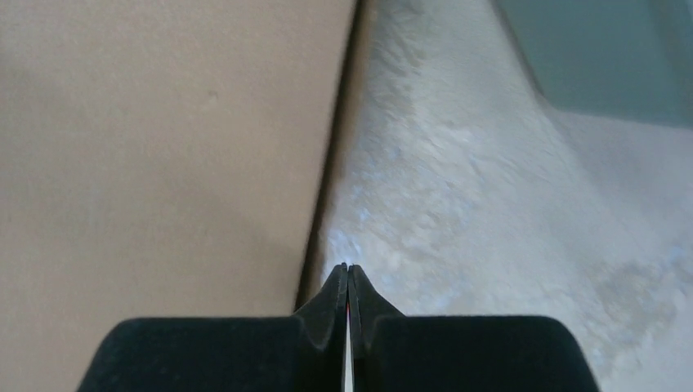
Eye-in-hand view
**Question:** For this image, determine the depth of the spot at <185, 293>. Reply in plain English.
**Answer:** Somewhere near 14.5 centimetres.

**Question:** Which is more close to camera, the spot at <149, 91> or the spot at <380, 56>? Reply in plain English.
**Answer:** The spot at <149, 91> is closest.

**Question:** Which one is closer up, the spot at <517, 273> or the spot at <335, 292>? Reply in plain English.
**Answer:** The spot at <335, 292> is the nearer one.

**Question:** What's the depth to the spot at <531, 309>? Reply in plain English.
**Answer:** Close to 25.1 centimetres.

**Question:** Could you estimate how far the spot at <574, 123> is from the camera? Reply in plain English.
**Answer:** Looks like 22.4 centimetres.

